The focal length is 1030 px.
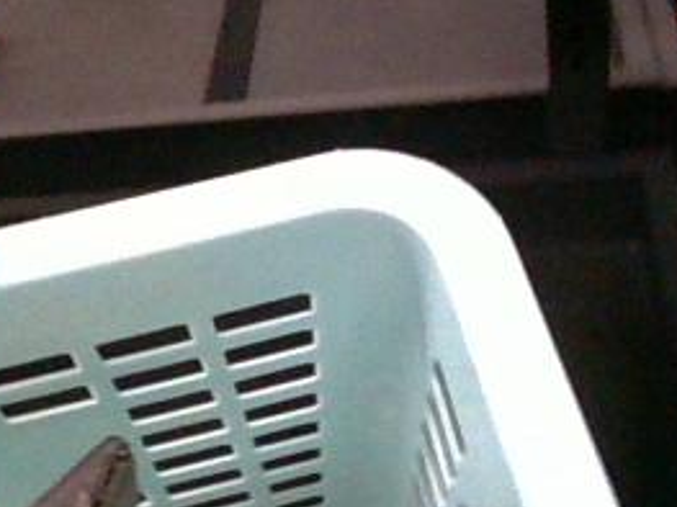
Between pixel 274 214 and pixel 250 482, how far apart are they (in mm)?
113

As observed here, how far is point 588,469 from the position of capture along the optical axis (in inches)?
8.00

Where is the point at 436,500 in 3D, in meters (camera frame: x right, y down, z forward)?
(0.026, 0.067, 0.275)

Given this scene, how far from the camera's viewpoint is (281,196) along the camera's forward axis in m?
0.245

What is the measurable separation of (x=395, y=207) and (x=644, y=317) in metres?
0.521

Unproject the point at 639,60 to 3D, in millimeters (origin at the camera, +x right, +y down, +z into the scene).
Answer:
(263, -168, 883)

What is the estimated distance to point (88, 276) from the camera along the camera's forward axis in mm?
243

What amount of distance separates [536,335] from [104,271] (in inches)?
3.97

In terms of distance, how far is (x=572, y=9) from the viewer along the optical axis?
2.404 ft

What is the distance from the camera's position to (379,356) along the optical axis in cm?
27.9

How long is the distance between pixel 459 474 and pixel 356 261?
0.189ft

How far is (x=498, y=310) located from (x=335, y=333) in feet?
0.196

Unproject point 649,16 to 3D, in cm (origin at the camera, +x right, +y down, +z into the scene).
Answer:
(28.6, -21.8, 92.9)

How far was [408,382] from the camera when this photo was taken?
28.2 centimetres

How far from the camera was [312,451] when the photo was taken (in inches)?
12.57

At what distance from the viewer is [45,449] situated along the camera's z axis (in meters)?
0.287

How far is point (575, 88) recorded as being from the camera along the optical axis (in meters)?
0.774
